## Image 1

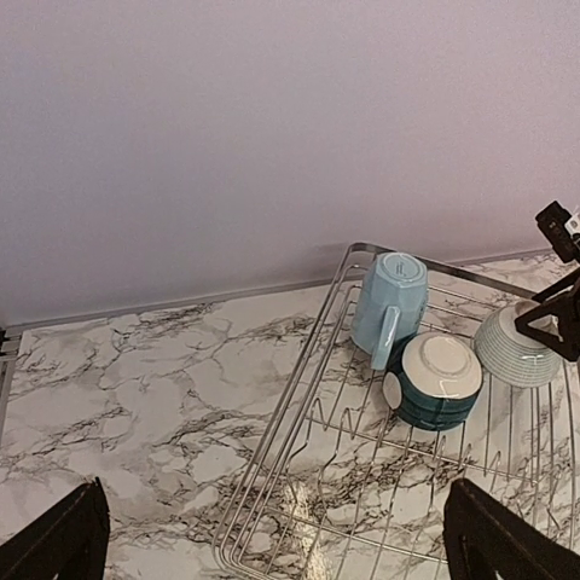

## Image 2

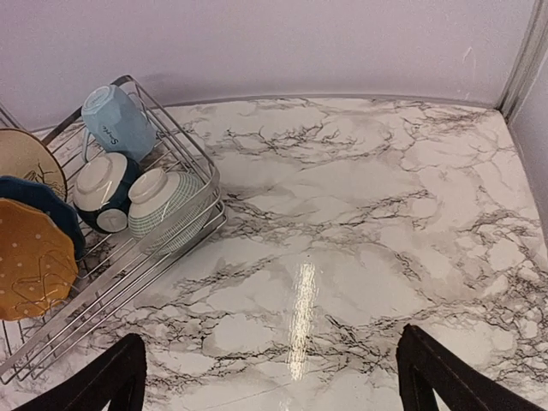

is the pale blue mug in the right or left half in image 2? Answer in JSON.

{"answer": "left"}

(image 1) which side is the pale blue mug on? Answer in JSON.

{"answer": "right"}

